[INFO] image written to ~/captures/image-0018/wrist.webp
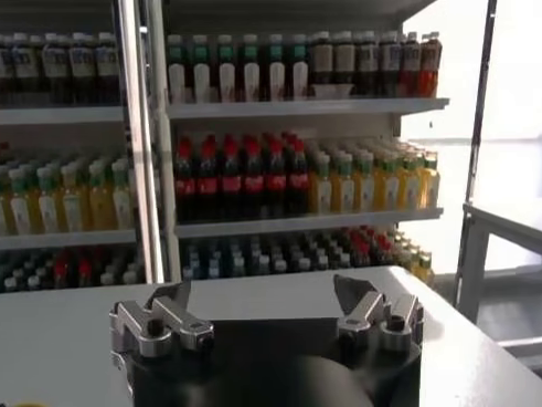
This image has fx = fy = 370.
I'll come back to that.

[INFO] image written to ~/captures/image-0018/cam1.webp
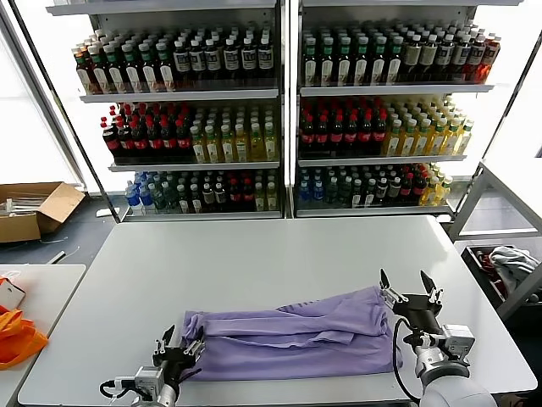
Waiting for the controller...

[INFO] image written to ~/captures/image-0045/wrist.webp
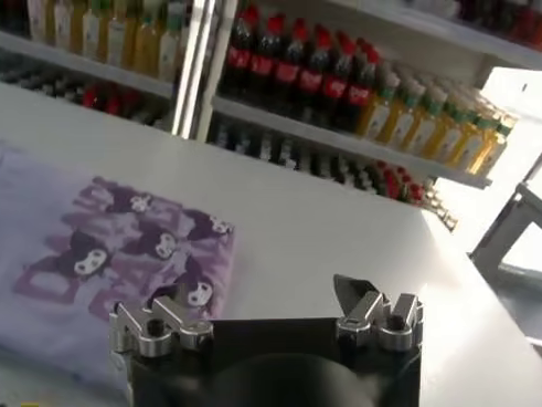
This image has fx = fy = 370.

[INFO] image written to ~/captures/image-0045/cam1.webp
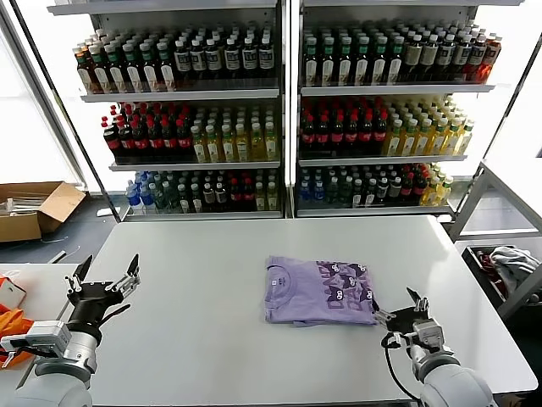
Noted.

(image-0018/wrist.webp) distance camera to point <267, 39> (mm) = 1086
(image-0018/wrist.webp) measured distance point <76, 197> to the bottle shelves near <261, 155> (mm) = 570
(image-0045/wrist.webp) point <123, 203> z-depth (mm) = 347
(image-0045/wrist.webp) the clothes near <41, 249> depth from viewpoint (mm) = 278
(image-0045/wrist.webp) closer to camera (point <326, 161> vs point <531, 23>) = point <531, 23>
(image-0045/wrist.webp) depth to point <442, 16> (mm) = 976
